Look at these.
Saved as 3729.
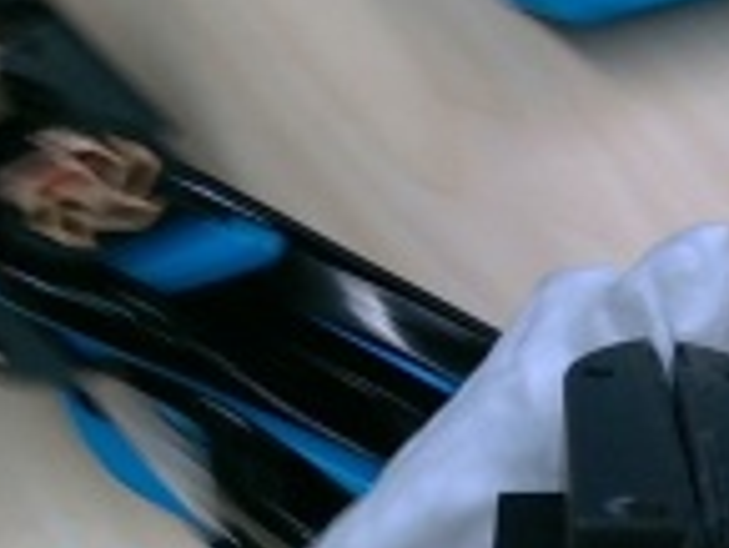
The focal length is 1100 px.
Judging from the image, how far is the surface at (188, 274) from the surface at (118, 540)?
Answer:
5.7cm
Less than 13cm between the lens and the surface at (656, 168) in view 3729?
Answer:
no
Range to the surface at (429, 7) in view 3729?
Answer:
24.6cm
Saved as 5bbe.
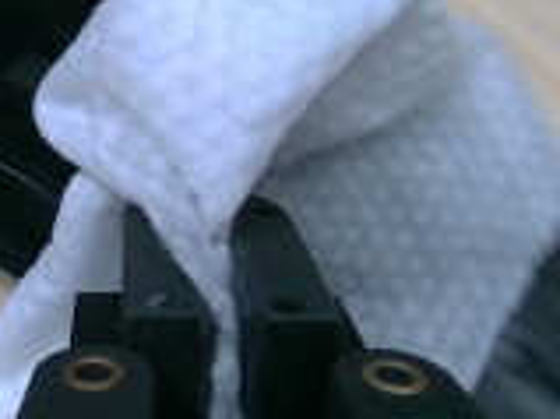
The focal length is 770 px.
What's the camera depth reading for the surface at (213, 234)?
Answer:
9.0cm
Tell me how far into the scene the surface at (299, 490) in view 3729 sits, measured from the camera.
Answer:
16.3cm
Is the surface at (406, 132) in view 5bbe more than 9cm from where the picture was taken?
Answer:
yes
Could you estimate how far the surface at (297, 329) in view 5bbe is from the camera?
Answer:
7.3cm
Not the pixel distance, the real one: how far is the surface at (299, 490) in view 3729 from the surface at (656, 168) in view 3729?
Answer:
10.3cm
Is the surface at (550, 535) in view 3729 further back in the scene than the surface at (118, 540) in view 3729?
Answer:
no
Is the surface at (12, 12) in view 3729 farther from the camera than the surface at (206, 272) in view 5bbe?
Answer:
yes
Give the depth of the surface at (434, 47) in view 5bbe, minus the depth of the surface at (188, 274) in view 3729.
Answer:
-4.6cm
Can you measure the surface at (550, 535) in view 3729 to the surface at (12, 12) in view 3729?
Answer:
11.5cm
